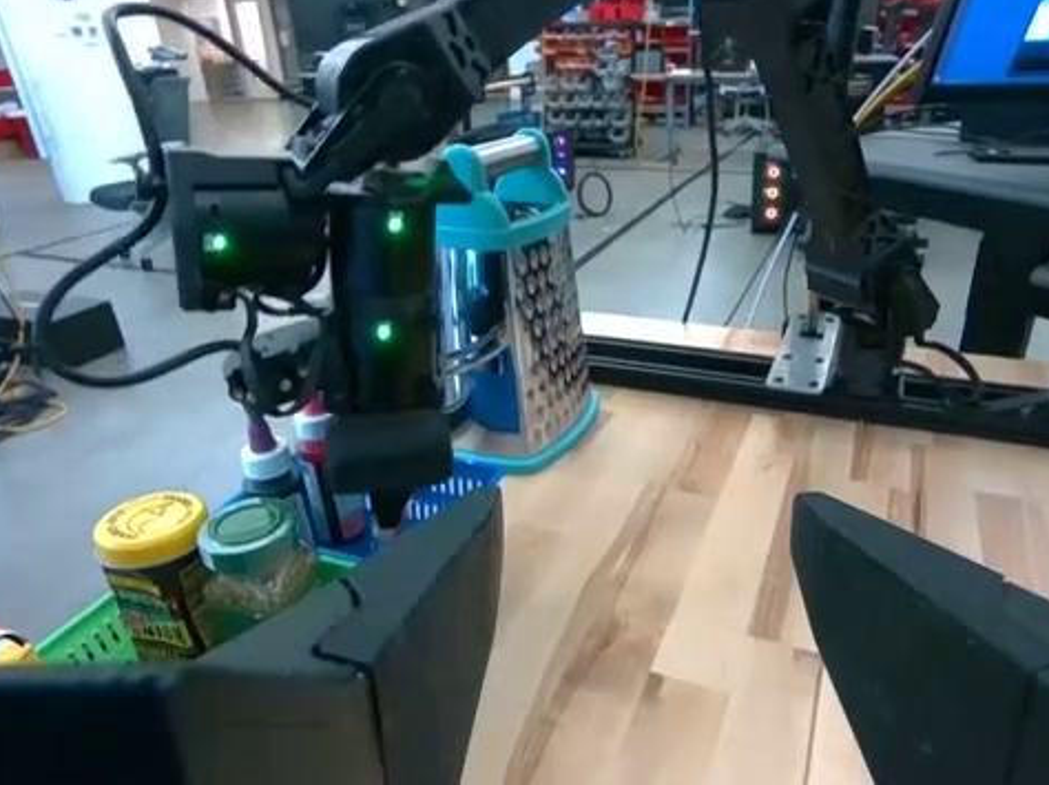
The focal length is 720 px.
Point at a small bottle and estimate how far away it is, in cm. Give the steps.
Pixel: (264, 456)
Edge pixels: (245, 491), (300, 477)
Size in pixels = √((300 - 245)² + (491 - 477)²) = 57 px
True size ≈ 3.2 cm
Depth = focal length × true size / size in pixels = 720 × 3.2 / 57 = 40.4 cm
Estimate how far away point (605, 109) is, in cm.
521.9
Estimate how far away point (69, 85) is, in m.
4.592
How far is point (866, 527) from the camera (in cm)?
9.0
